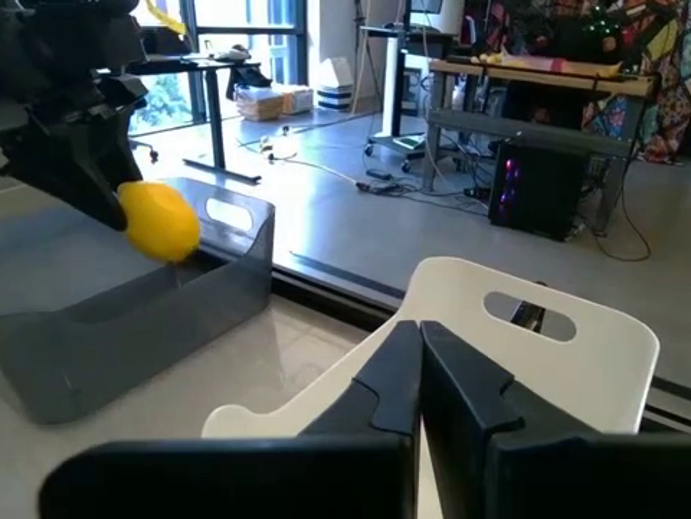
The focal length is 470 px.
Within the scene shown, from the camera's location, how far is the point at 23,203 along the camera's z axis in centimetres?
46.2

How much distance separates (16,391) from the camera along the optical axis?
11.08 inches

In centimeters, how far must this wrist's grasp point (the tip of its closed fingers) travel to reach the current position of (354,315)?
26.0

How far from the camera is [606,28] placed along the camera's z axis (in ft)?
7.893

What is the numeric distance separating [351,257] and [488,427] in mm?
2285

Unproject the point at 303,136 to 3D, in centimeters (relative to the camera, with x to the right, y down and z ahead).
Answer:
(-38.9, -116.0, 443.3)

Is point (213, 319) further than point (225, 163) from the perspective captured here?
No

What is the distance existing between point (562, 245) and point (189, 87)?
3.577m

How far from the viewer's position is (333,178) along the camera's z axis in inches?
135.13

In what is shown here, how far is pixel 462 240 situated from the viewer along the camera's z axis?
256.5 cm

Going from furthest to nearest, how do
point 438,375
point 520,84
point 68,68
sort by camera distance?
point 520,84, point 68,68, point 438,375

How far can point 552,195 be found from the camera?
2573mm

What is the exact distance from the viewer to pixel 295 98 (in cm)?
526.0

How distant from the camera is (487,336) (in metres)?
0.283

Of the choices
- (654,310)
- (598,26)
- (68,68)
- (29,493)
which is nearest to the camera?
(29,493)

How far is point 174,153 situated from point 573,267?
2971 mm

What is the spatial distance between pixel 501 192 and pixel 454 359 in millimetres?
2824

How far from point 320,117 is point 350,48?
3.904 ft

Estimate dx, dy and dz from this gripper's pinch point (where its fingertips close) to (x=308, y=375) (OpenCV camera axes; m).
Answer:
(-0.043, 0.059, 0.206)

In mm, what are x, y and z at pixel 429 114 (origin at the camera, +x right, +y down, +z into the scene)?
(573, -975, 3102)

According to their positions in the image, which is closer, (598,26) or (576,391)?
(576,391)

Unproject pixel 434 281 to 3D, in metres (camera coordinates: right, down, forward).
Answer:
(0.056, 0.014, 0.289)

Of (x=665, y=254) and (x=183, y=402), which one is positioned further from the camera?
(x=665, y=254)

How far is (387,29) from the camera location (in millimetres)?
3469

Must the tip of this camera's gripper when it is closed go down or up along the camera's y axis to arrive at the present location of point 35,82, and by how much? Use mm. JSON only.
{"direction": "up", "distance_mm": 132}

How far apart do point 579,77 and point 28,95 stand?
8.786ft

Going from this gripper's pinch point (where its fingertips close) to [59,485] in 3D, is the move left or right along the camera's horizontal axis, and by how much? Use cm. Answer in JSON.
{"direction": "left", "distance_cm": 4.1}
